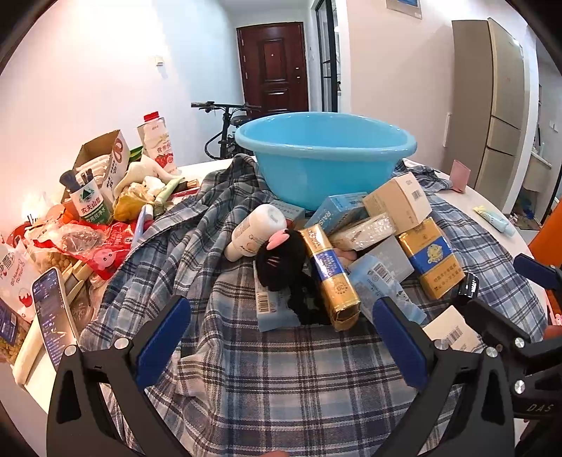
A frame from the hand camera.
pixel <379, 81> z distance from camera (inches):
45
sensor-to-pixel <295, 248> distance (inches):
7
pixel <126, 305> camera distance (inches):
8
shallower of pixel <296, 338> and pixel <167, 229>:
pixel <296, 338>
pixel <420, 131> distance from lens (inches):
53
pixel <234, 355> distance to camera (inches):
7
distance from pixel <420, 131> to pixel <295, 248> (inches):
73
